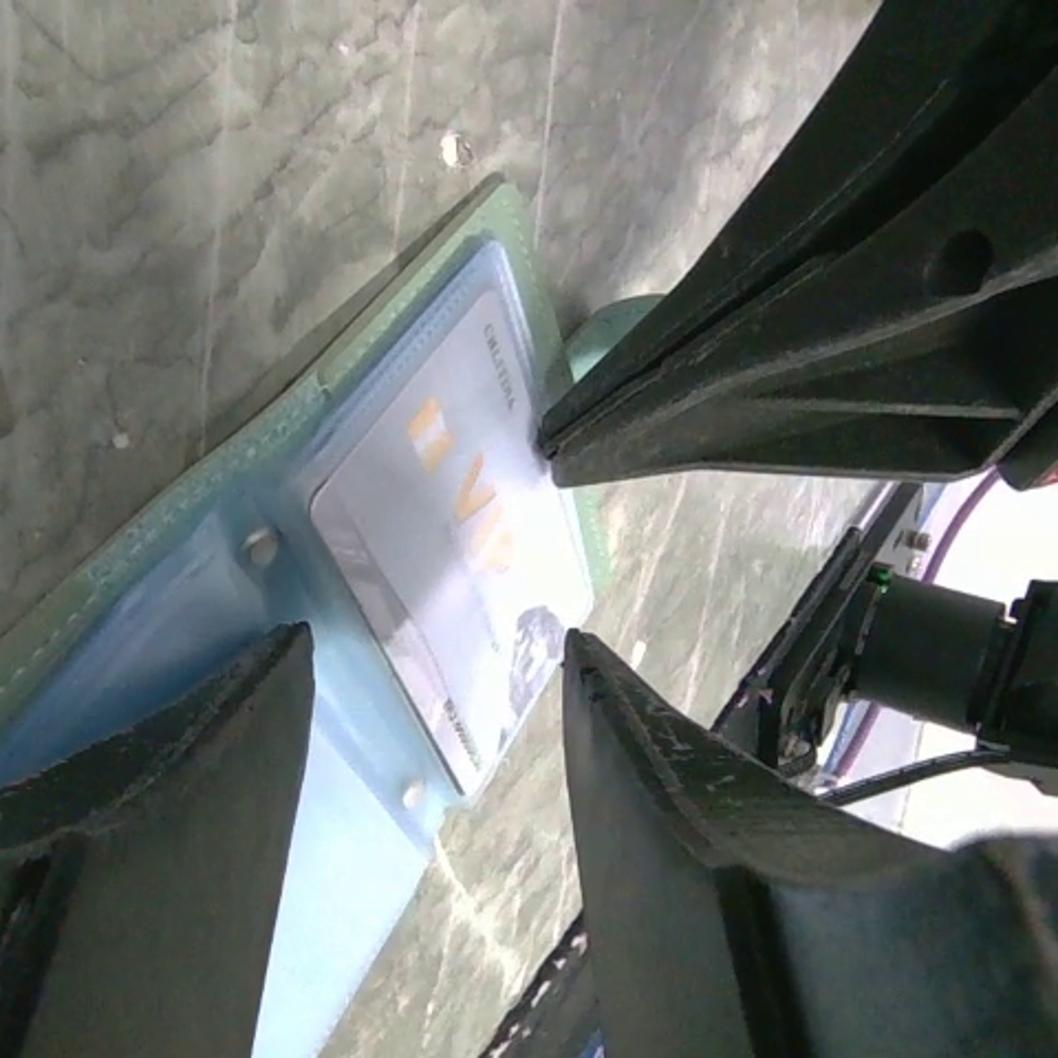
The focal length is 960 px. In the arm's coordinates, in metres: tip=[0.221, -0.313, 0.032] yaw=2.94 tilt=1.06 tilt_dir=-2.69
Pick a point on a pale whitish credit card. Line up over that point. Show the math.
Pale whitish credit card: pixel (444, 523)
Where the gripper would land: (373, 626)
Gap right in the picture ≈ 0.016 m
Gap up in the picture ≈ 0.015 m
Picture right, in the arm's axes = (cos(yaw), sin(yaw)) = (cos(2.94), sin(2.94)) = (-0.980, 0.200)
Picture up, in the arm's axes = (-sin(yaw), cos(yaw)) = (-0.200, -0.980)
Move = gap right · picture right + gap up · picture up = 0.016 · (-0.980, 0.200) + 0.015 · (-0.200, -0.980) = (-0.019, -0.011) m
Target = tip + move = (0.221, -0.313) + (-0.019, -0.011) = (0.202, -0.324) m
Length of the move = √((-0.019)² + (-0.011)²) = 0.022 m
Already lined up (within 0.02 m)? 0.022 ≥ 0.02, so no
